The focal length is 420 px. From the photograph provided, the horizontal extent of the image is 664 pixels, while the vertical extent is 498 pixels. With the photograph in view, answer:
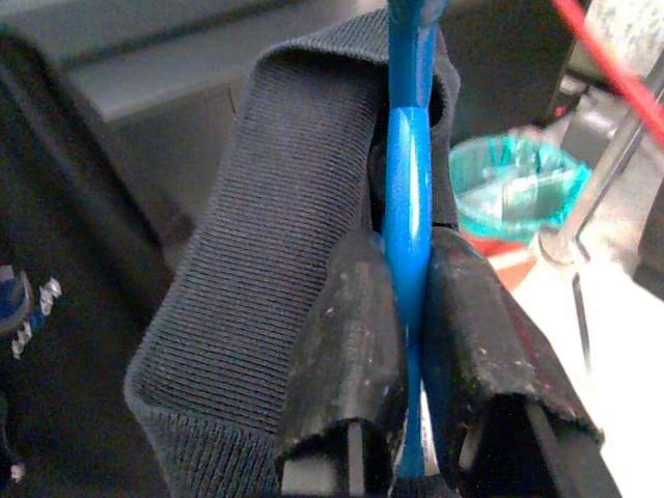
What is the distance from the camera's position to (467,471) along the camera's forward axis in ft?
0.20

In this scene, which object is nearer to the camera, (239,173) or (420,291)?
(420,291)

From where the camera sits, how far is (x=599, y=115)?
1029 mm

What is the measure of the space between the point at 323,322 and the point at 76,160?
0.30 m

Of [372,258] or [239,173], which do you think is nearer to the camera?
[372,258]

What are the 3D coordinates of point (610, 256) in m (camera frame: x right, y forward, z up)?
(0.625, 0.930, -0.025)

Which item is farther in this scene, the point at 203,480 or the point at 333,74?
the point at 333,74

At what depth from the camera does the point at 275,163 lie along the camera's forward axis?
4.42 inches

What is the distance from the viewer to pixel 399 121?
0.09 metres

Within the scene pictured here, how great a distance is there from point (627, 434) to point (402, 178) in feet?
2.93

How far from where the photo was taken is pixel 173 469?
0.269ft

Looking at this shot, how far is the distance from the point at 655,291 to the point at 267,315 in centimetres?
103.5

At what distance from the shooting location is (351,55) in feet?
0.38

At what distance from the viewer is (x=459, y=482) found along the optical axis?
0.06 metres

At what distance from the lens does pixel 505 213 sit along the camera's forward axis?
2.497 ft

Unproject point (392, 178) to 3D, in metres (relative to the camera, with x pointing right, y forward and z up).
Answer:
(0.013, 0.090, 0.014)

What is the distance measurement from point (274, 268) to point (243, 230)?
13 mm
